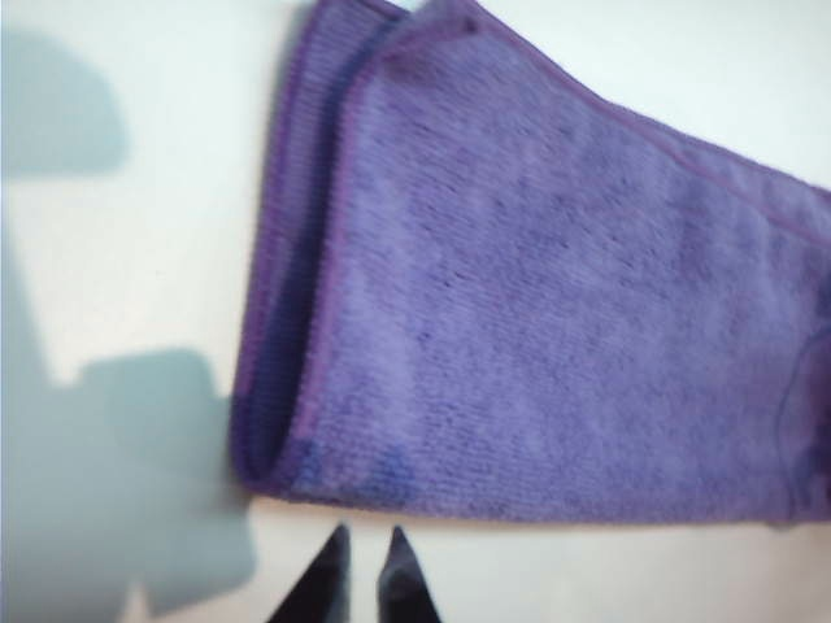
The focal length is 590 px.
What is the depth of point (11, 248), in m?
0.127
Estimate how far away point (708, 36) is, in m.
0.246
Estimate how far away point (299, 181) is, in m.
0.141
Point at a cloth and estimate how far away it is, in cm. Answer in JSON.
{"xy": [545, 299], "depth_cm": 19.2}
